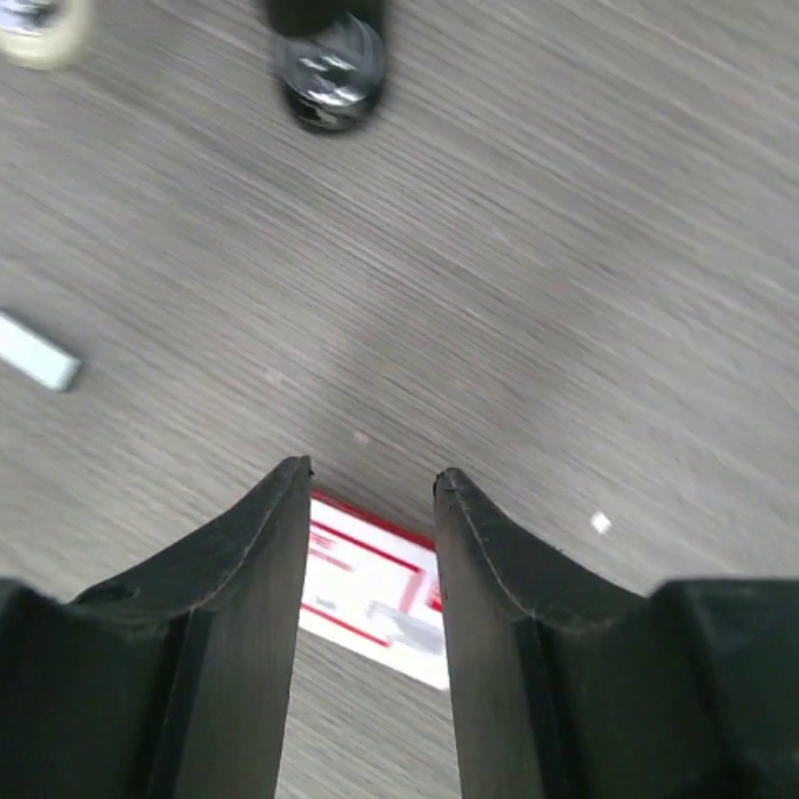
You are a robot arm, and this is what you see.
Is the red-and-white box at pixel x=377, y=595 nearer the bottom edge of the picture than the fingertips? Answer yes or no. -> Yes
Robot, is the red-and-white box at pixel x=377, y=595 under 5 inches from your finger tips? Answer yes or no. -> Yes
